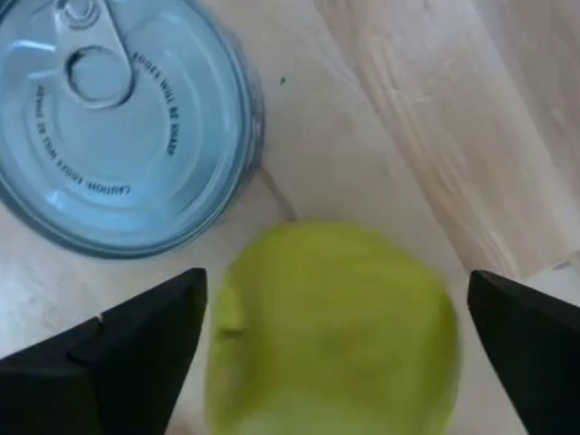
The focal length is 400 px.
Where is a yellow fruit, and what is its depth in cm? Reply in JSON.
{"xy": [334, 361], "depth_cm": 9.5}
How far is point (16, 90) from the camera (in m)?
0.115
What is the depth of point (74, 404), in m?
0.055
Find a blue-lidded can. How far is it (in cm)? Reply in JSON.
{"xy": [111, 100], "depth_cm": 11.5}
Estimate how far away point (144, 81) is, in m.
0.114
